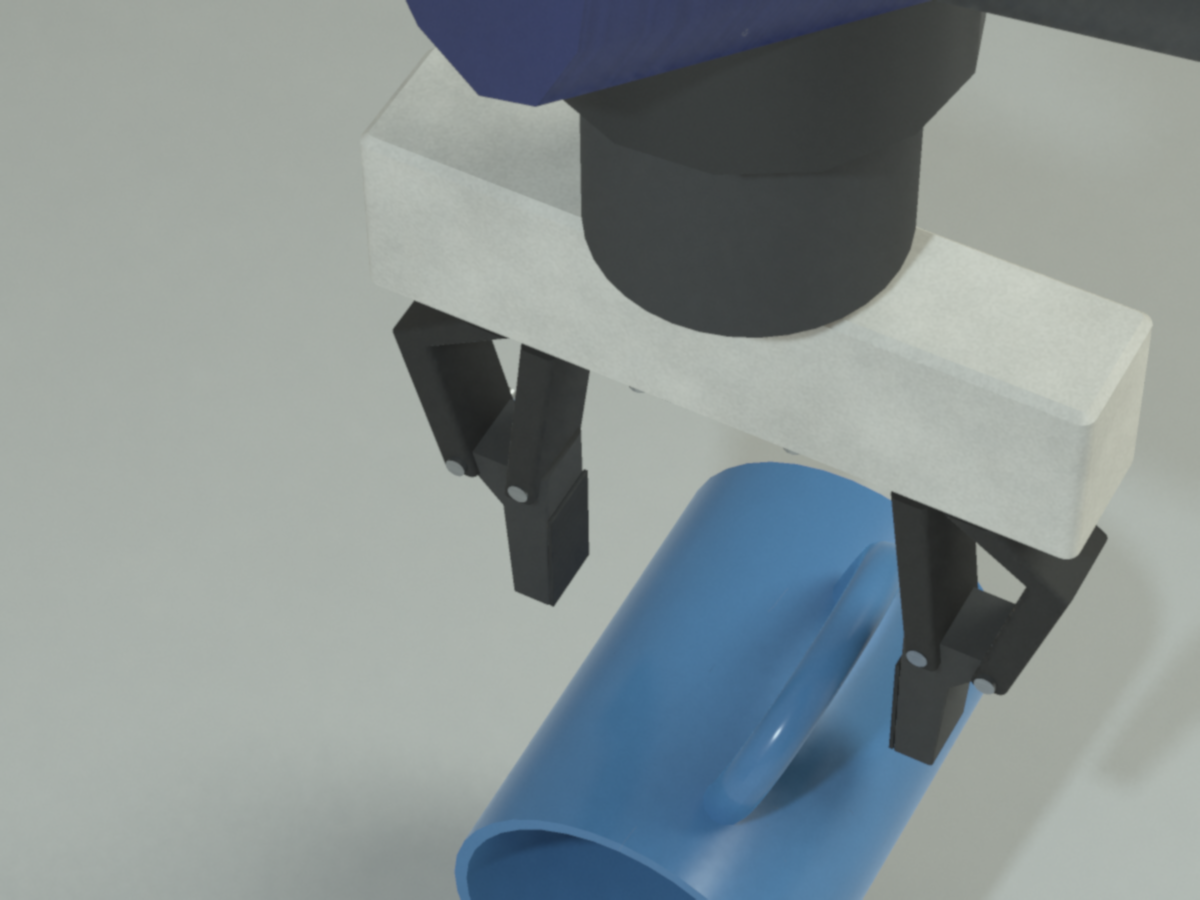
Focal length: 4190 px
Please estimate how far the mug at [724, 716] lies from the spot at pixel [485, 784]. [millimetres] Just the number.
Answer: 168
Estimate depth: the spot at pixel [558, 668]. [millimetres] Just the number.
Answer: 1083
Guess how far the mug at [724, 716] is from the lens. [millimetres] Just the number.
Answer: 891
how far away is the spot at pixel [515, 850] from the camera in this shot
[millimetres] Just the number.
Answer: 930
